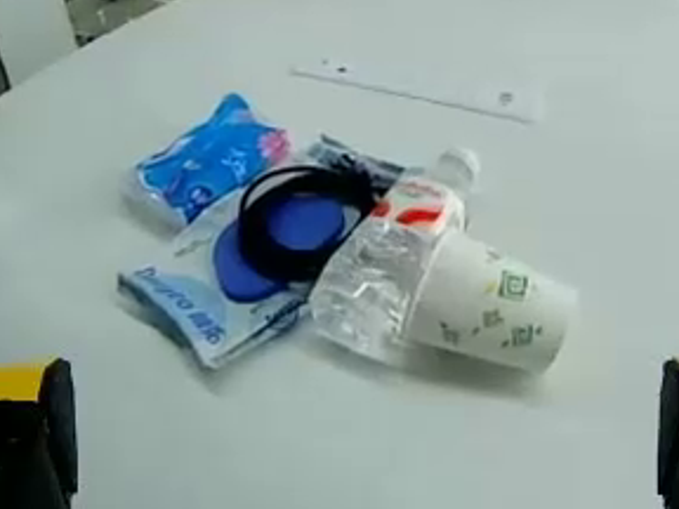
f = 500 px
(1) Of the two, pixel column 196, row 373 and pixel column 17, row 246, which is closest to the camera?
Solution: pixel column 196, row 373
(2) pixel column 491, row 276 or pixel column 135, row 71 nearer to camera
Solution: pixel column 491, row 276
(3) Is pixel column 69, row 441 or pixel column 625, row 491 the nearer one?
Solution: pixel column 69, row 441
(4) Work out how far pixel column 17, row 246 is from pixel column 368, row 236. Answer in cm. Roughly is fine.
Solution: ~34 cm
